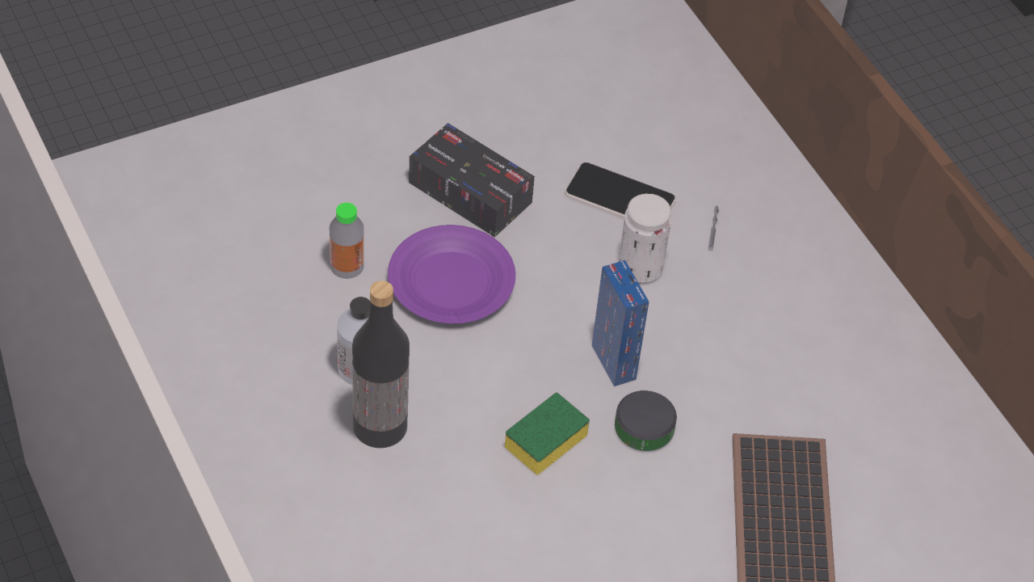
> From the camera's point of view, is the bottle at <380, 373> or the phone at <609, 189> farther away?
phone
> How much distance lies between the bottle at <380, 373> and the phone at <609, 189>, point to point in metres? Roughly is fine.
0.6
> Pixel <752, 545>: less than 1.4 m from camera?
No
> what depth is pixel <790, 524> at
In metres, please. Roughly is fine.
2.9
